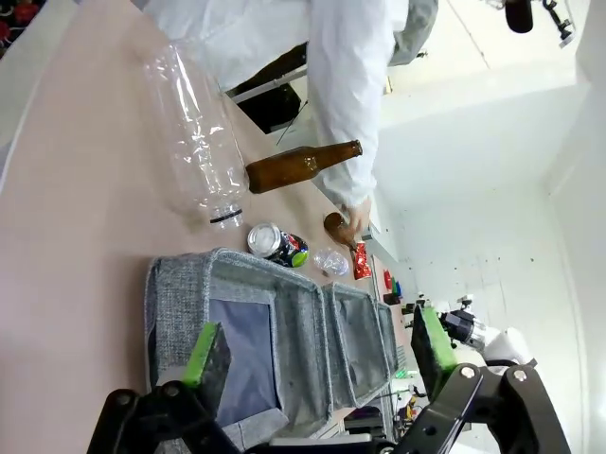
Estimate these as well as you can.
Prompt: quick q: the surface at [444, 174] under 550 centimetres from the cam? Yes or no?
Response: Yes.

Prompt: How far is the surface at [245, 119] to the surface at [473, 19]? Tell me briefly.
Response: As the crow flies, the surface at [245, 119] to the surface at [473, 19] is 224 centimetres.

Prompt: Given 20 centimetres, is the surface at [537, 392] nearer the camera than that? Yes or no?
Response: Yes.

